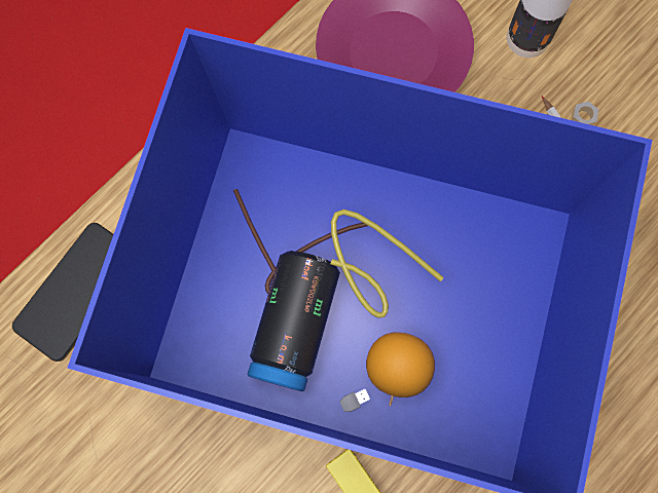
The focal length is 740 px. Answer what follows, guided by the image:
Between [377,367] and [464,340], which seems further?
[464,340]

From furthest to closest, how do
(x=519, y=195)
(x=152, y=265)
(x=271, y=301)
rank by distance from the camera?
(x=519, y=195), (x=271, y=301), (x=152, y=265)

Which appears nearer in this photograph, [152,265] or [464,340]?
[152,265]

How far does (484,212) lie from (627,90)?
0.726ft

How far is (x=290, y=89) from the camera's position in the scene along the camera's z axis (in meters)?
0.689

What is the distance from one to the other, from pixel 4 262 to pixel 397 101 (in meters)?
1.173

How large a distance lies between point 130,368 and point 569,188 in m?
0.466

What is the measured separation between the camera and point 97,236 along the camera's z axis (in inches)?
32.11

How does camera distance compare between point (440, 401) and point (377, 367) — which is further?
point (440, 401)

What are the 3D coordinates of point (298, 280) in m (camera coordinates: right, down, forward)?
(-0.030, 0.034, 0.736)

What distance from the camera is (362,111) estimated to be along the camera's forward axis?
27.24 inches

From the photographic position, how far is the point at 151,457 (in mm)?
769

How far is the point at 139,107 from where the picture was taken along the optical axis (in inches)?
63.47

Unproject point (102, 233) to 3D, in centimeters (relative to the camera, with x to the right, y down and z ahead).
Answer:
(-25.1, -1.4, 81.6)

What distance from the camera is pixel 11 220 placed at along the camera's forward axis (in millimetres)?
1565

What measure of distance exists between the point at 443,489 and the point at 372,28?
1.708 ft

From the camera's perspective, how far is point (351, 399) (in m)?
0.765

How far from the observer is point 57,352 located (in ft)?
2.587

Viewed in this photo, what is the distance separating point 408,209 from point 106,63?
1.072 metres

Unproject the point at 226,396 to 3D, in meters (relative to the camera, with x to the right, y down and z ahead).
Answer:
(-0.108, 0.159, 0.778)

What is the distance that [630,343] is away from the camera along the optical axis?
77.9 cm

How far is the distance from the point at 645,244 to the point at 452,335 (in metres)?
0.233

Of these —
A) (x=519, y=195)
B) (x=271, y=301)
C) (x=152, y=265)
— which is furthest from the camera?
(x=519, y=195)
